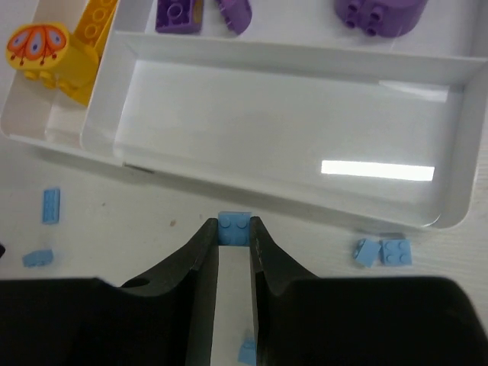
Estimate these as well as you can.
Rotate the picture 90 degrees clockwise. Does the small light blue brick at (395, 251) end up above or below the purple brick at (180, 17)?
below
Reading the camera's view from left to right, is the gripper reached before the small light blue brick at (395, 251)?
yes
